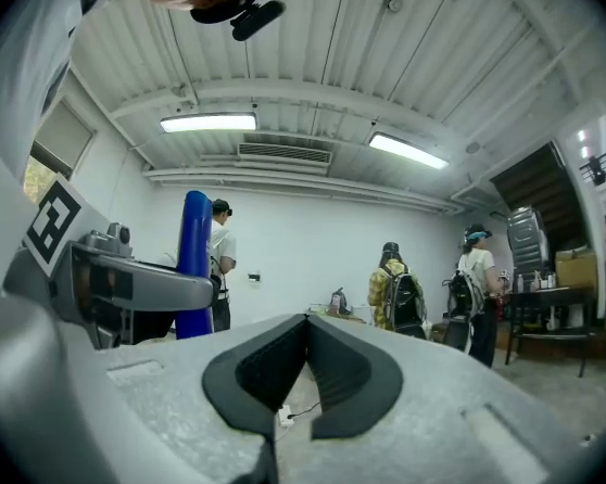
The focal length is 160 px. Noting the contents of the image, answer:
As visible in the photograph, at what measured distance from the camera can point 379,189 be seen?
93.03 inches

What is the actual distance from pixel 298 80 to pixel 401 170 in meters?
2.06

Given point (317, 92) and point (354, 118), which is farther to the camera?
point (354, 118)

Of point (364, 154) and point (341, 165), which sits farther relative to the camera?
point (341, 165)

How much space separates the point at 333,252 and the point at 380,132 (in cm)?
172.9

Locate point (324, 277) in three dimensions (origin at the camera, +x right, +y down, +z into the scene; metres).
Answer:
(0.314, 0.531, 2.427)

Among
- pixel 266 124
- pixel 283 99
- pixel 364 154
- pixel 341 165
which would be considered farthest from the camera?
pixel 341 165

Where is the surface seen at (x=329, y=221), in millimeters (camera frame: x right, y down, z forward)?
(425, -322, 2596)

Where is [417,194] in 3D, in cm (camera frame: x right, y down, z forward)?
(196.3, -79.9, 239.8)

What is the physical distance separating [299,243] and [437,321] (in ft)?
10.03

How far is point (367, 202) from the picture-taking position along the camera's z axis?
2.74 metres

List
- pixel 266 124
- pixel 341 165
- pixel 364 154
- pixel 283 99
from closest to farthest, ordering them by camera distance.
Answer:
pixel 283 99 → pixel 266 124 → pixel 364 154 → pixel 341 165

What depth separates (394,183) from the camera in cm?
269.4

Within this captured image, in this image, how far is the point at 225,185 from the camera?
253.6 centimetres

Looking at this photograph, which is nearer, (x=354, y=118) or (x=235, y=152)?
(x=354, y=118)

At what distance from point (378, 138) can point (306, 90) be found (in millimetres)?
837

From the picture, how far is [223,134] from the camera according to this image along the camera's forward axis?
6.018 feet

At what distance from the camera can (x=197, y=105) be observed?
1.22m

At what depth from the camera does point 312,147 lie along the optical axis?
2.05 metres

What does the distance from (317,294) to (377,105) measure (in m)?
2.44

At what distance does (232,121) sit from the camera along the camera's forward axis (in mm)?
1342

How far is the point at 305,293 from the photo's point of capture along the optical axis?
7.747ft

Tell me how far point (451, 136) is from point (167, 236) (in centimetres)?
423.0
